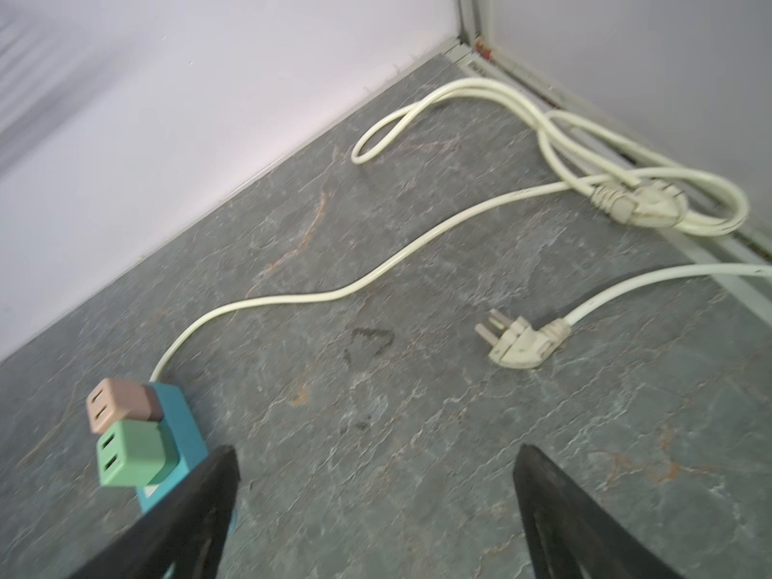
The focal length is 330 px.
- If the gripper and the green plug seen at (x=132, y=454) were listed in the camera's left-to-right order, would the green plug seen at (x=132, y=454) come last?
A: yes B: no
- B
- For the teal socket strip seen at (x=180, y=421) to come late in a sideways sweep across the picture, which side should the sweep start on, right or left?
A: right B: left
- A
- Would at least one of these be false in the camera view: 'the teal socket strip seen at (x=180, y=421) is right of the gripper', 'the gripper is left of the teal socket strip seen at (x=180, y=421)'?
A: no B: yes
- B
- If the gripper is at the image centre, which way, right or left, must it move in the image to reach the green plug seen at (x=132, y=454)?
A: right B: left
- B
